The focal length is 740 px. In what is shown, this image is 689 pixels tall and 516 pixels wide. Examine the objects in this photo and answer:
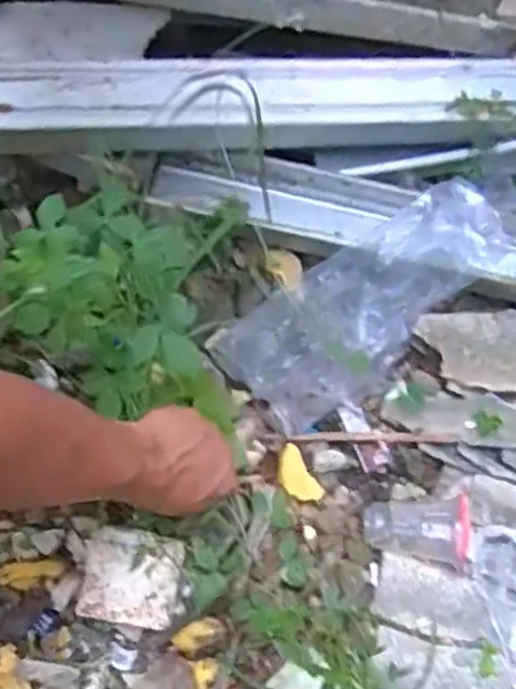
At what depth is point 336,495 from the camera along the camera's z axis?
68.2 cm

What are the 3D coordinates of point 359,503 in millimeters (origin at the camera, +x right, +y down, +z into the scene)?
(94, 148, 683)

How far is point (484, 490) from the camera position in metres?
0.664

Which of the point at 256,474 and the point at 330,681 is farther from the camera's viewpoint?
the point at 256,474

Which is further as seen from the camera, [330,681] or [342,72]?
[342,72]

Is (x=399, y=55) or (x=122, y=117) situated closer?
(x=122, y=117)

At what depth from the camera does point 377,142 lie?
29.86 inches

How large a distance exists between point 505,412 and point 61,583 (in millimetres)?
430

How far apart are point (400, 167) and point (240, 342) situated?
0.237 m

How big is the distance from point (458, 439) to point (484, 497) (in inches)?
2.33

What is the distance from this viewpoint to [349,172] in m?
0.765

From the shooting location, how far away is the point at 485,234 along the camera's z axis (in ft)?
2.317

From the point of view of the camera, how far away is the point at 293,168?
0.763 metres

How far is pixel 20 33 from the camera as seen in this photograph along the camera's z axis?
0.765 meters

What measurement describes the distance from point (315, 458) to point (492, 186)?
0.339m

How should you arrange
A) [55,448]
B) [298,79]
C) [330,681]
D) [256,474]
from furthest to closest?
[298,79] → [256,474] → [330,681] → [55,448]

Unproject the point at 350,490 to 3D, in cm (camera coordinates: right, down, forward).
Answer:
(8.6, 13.7, 68.7)

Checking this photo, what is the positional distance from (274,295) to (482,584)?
328 millimetres

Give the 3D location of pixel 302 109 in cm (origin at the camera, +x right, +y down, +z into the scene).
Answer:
(4.1, -21.5, 73.1)

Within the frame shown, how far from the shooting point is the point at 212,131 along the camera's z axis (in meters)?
0.702

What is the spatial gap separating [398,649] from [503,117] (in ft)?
1.680

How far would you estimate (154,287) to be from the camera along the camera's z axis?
1.902 feet

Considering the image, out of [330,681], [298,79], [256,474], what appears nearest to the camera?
[330,681]
